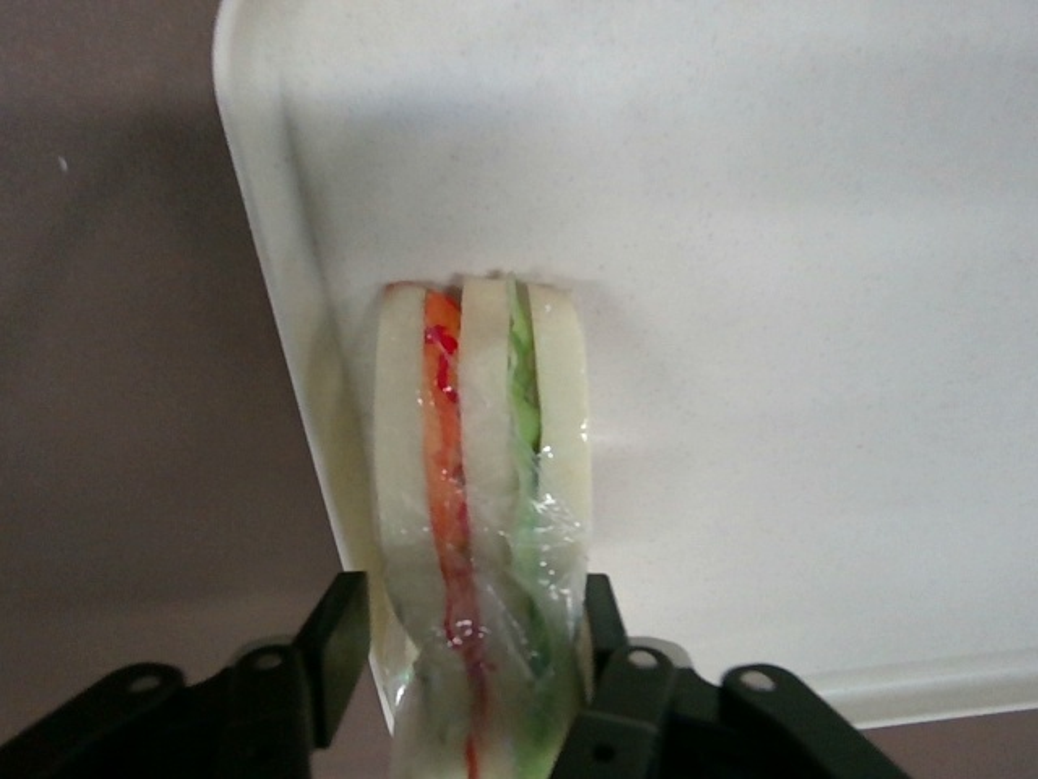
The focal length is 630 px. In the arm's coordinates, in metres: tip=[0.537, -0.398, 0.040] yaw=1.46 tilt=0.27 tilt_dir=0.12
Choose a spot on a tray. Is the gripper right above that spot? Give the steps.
Tray: at (776, 195)
Going straight down, the gripper lands at: (476, 599)
Error right in the picture ≈ 0.080 m
Error up in the picture ≈ 0.094 m
Picture right, in the arm's axes = (cos(yaw), sin(yaw)) = (cos(1.46), sin(1.46)) = (0.111, 0.994)
Picture up, in the arm's axes = (-sin(yaw), cos(yaw)) = (-0.994, 0.111)
Move = error right × picture right + error up × picture up = 0.080 × (0.111, 0.994) + 0.094 × (-0.994, 0.111) = (-0.085, 0.090) m
Goal = tip + move = (0.537, -0.398) + (-0.085, 0.090) = (0.452, -0.308) m
Distance to move = √((-0.085)² + 0.090²) = 0.124 m
Lined up (within 0.02 m)? 0.124 ≥ 0.02, so no
